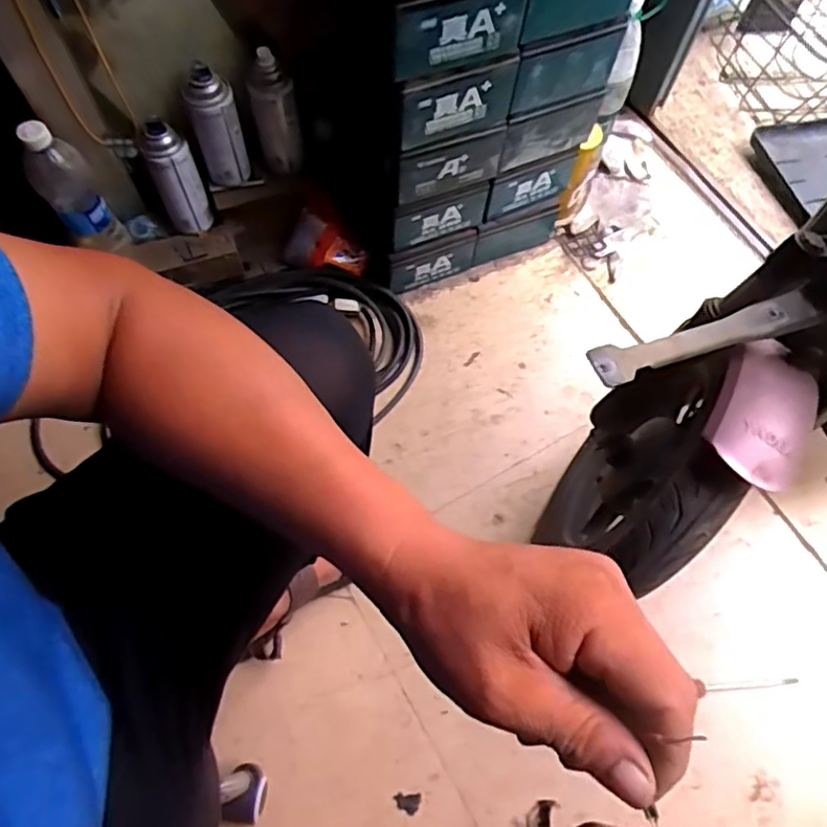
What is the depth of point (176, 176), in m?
0.847
